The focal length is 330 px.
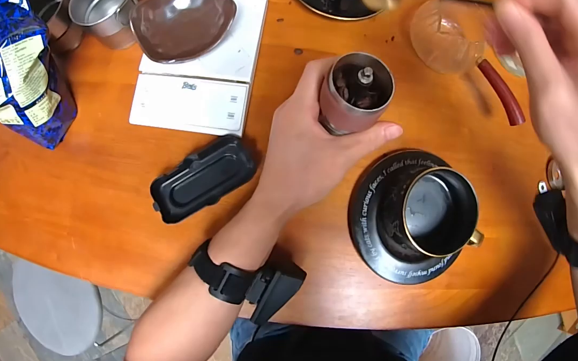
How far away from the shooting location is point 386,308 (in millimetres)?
349

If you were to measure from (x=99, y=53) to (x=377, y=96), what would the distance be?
353 mm

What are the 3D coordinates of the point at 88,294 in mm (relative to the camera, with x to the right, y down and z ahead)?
(-425, 252, 583)

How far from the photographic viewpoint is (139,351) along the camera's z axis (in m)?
0.267

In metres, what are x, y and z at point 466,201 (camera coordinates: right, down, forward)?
(0.188, 0.024, 0.311)

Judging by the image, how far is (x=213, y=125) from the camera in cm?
33.7

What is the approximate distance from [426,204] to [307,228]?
135mm

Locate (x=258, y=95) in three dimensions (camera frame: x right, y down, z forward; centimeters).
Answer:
(-3.4, -9.6, 36.4)

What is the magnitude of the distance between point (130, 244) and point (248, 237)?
0.161 metres

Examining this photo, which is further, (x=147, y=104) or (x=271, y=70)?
(x=271, y=70)

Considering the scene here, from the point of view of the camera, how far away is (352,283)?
34.9 centimetres

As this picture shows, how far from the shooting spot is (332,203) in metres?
0.355

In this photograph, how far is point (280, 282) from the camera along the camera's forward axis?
29.7 centimetres

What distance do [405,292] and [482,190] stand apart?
15.9 centimetres

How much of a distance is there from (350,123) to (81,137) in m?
0.321

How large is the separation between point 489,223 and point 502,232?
0.086 ft

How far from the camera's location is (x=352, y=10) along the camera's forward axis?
36.4 centimetres

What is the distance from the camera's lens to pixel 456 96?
1.227 ft

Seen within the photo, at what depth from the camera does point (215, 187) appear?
33.9 cm
